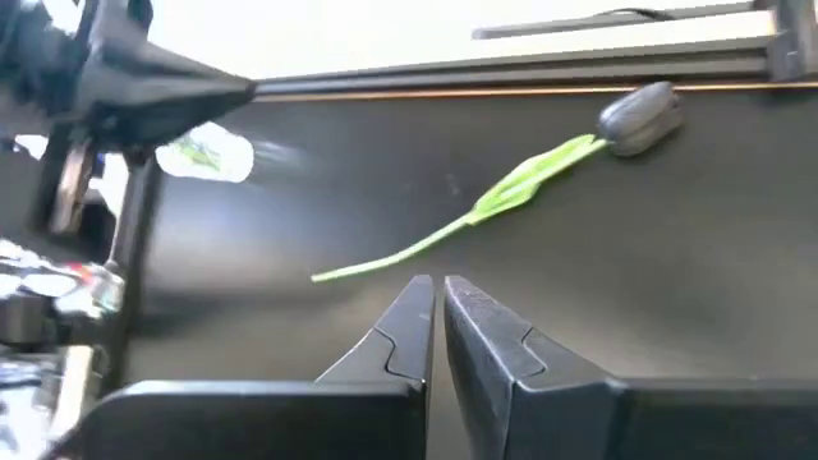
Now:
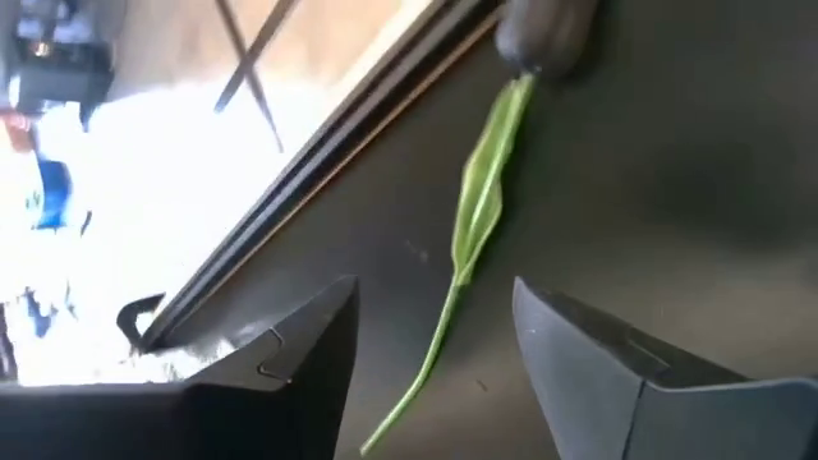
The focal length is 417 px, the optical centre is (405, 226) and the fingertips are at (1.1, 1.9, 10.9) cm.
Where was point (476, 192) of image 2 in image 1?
[519, 179]
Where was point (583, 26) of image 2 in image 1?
[653, 139]
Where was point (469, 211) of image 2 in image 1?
[508, 186]
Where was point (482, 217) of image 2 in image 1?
[513, 195]
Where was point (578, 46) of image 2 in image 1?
[642, 147]
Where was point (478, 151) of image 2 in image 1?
[539, 158]
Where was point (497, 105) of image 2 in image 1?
[569, 141]
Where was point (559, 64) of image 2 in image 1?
[625, 148]
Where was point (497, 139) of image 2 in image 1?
[555, 161]
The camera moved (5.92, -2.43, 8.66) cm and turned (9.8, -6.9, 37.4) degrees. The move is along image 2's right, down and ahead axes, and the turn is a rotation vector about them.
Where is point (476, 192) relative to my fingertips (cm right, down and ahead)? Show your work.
Match in image 1: (519, 179)
Lens distortion: small
Corrected for the turn = (519, 179) rotated by (-9.8, 6.9, -37.4) degrees = (538, 169)
Parallax in x = 538 - 476 = 62 px
Pixels from centre = 538 - 405 = 133 px
Depth = (focal length · move right - pixels from centre · move ahead) / parallax = (417 · 5.92 - 133 · 8.66) / 62 = (2468.64 - 1151.78) / 62 = 1316.86 / 62 = 21.2 cm
Right of the camera = (x - centre x) · depth / focal length = (476 - 405) · 21.2 / 417 = 3.6 cm
Down from the camera = (y - centre y) · depth / focal length = (192 - 226) · 21.2 / 417 = -1.7 cm
From the fingertips = (right, down, depth) - fingertips = (3.6, -1.7, 21.2) - (1.1, 1.9, 10.9) = (2.5, -3.6, 10.3) cm
Would the fingertips close on that exact spot? no
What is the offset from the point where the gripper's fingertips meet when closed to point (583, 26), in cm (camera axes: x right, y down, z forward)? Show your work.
Match in image 1: (653, 139)
Lens distortion: small
Corrected for the turn = (653, 139) rotated by (-9.8, 6.9, -37.4) degrees = (621, 54)
Parallax in x = 621 - 583 = 38 px
Pixels from centre = 621 - 405 = 216 px
Depth = (focal length · move right - pixels from centre · move ahead) / parallax = (417 · 5.92 - 216 · 8.66) / 38 = (2468.64 - 1870.56) / 38 = 598.08 / 38 = 15.7 cm
Right of the camera = (x - centre x) · depth / focal length = (583 - 405) · 15.7 / 417 = 6.7 cm
Down from the camera = (y - centre y) · depth / focal length = (26 - 226) · 15.7 / 417 = -7.5 cm
From the fingertips = (right, down, depth) - fingertips = (6.7, -7.5, 15.7) - (1.1, 1.9, 10.9) = (5.6, -9.4, 4.8) cm
Would the fingertips close on that exact spot? no
